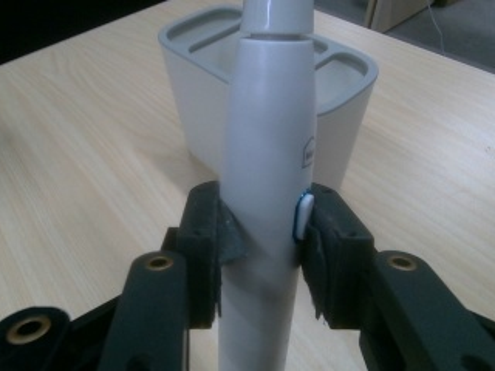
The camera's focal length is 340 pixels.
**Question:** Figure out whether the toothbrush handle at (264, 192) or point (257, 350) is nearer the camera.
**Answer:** the toothbrush handle at (264, 192)

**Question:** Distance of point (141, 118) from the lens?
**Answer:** 13.9 inches

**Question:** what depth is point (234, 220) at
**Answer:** 3.5 inches

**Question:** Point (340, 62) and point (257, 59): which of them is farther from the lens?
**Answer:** point (340, 62)

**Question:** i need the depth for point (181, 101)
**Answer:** 10.3 inches

